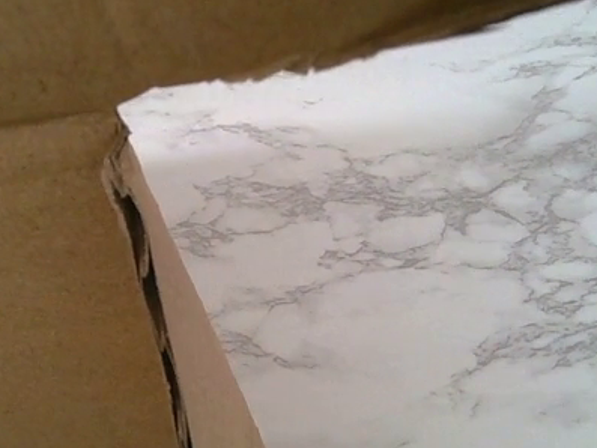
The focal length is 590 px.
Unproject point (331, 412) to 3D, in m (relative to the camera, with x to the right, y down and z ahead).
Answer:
(0.014, 0.080, 0.250)

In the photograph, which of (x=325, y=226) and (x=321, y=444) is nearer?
(x=321, y=444)

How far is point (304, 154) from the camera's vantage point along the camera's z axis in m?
0.366

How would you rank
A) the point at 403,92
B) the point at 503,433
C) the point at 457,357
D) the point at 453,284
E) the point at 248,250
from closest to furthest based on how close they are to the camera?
1. the point at 503,433
2. the point at 457,357
3. the point at 453,284
4. the point at 248,250
5. the point at 403,92

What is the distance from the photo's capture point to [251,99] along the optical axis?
1.360 ft

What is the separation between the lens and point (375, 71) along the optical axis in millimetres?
411

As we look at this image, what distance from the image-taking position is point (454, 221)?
31.1cm

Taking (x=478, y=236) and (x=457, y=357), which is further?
(x=478, y=236)

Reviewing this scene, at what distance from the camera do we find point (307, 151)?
36.7 centimetres

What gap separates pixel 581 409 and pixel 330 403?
0.097 metres

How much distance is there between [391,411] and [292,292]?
0.257ft

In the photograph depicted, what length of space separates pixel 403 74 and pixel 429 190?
0.109 m

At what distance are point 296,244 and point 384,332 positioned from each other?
72mm

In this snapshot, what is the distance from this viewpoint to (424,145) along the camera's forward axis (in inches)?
13.90

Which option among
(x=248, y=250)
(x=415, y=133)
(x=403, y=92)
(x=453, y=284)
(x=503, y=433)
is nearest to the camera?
(x=503, y=433)

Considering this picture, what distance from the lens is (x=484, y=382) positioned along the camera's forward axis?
24.9cm

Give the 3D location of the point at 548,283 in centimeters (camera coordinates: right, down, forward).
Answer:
(11.1, 2.7, 27.7)

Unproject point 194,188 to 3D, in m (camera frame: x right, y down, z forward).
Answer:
(-0.064, -0.022, 0.362)

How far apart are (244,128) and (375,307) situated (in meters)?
0.167

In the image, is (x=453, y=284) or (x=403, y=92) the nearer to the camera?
(x=453, y=284)

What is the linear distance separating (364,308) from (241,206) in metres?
0.102

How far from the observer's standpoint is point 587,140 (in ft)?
1.096

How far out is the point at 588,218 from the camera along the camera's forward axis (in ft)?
0.980
